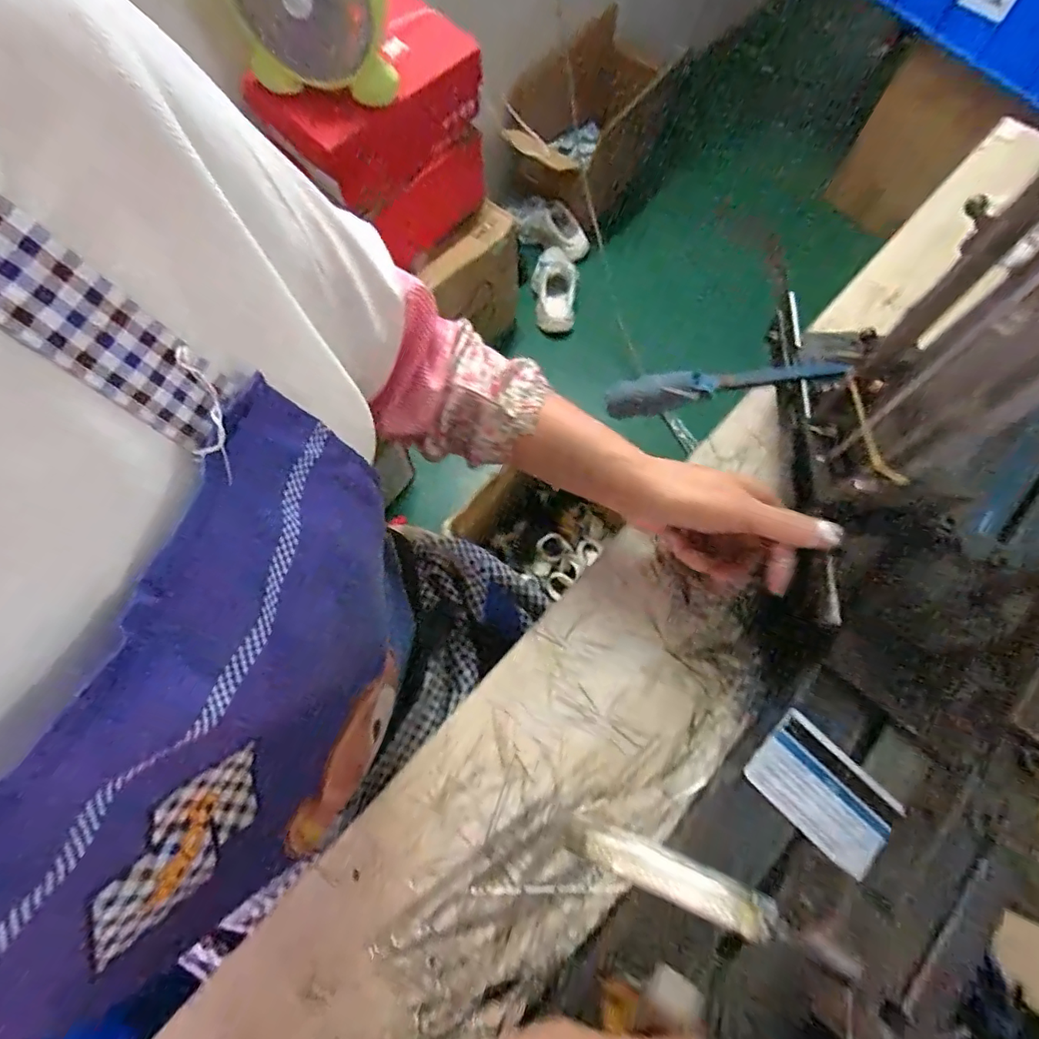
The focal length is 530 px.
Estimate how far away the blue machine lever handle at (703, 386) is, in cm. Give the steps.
Opposite edges: (604, 402), (850, 364)
True span ≈ 17.8 cm
Apparent span = √((850 − 604)² + (402 − 364)²) = 249 px
Distance from the camera = focal length × true span / apparent span = 530 × 17.8 / 249 = 37.9 cm
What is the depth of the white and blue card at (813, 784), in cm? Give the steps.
Opposite edges: (763, 740), (883, 849)
True span ≈ 10.0 cm
Apparent span = √((883 − 763)² + (849 − 740)²) = 162 px
Distance from the camera = focal length × true span / apparent span = 530 × 10.0 / 162 = 32.7 cm
